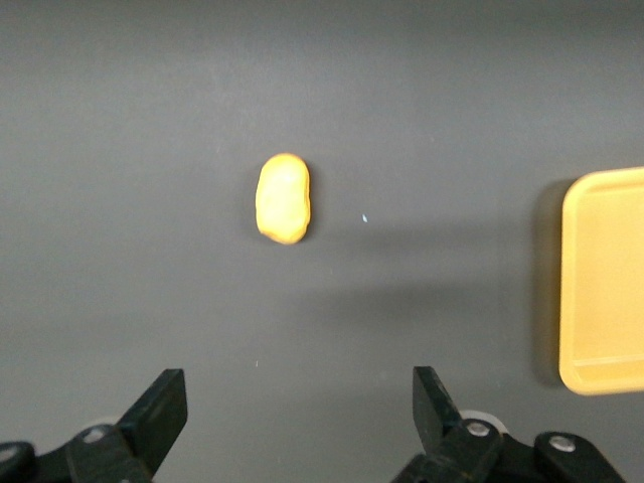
Give the pixel coordinates of the yellow-orange potato.
x=283, y=197
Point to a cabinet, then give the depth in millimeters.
Not visible.
